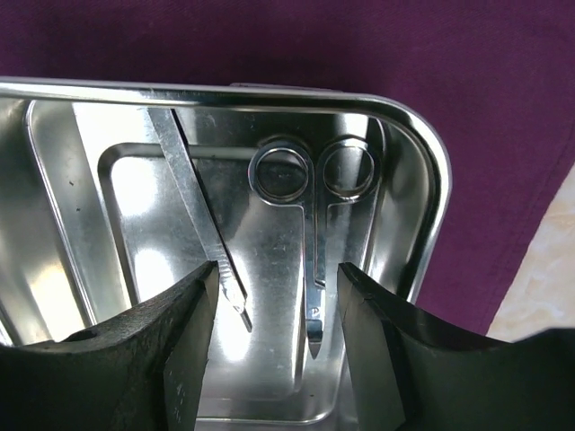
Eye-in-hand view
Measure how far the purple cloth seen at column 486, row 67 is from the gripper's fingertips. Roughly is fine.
approx 11 centimeters
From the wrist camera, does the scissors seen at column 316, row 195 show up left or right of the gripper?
It's right for the scissors seen at column 316, row 195.
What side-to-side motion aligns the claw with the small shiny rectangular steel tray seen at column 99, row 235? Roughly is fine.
Around 8 centimeters to the left.
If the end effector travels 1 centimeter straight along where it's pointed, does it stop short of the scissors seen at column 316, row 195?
Yes.
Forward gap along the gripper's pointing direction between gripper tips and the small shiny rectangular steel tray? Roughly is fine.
2 centimeters or so.
